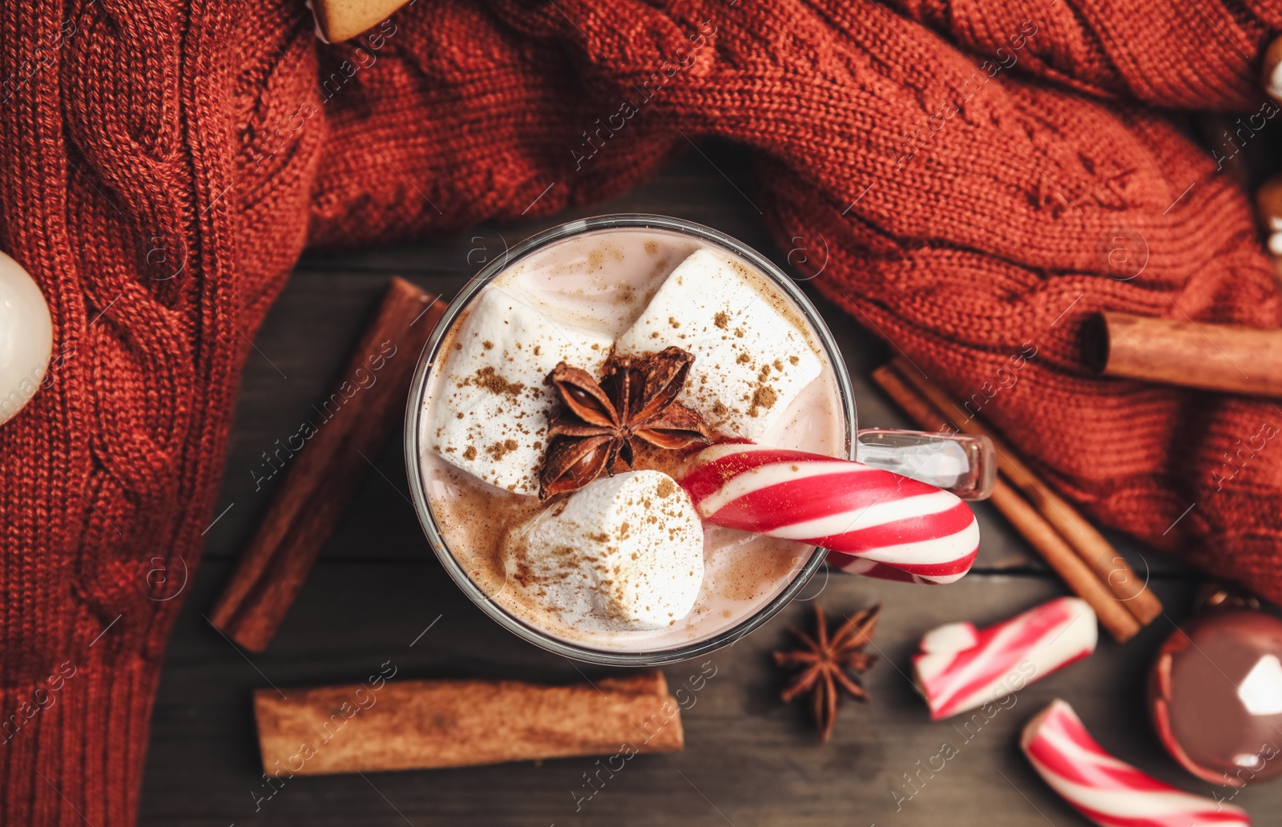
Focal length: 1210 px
**Tell me the distance from the viewpoint to the star anise at (617, 417). Use centimetres.**
22.0

**Range to the spot at pixel (1066, 559)? Use centimetres.**
28.7

**distance from the hot cocoa drink at (617, 436) to the red and white striped candy cane at (837, 510)? Use centimetres.**
4.2

**The red and white striped candy cane at (837, 510) — depth? Use centimetres.**
21.6

**How long would a straight line from the white marshmallow at (504, 388) to the glass cup at (872, 445) be? Use centimetres.**
7.8

